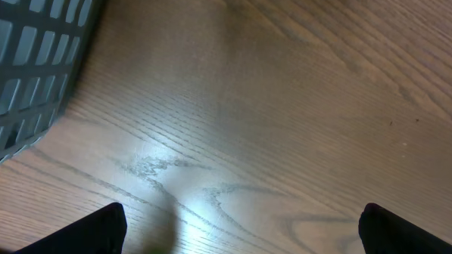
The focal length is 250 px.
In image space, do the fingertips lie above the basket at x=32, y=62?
no

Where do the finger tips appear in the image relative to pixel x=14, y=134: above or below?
below

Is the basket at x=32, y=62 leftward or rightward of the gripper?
left

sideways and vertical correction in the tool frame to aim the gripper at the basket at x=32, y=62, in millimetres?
left 143 / up 40

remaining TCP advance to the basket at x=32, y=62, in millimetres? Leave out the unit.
98

